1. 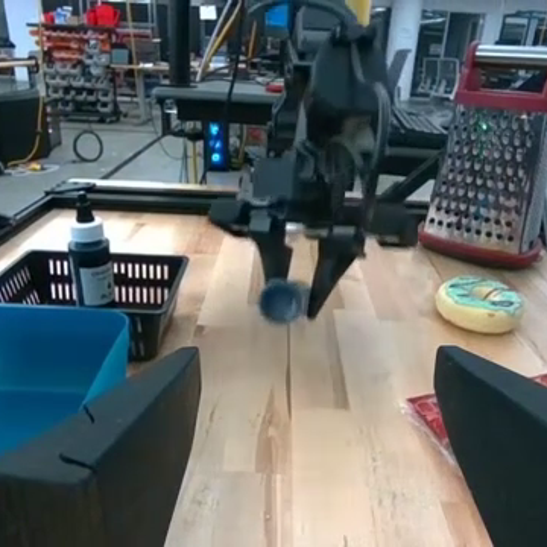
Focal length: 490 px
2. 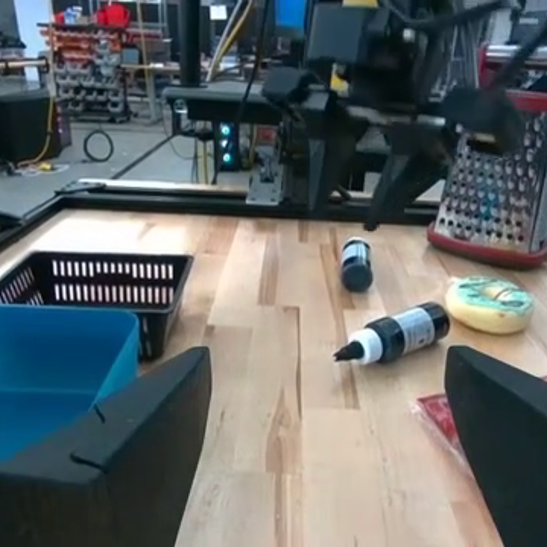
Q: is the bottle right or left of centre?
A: right
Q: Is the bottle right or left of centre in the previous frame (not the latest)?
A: left
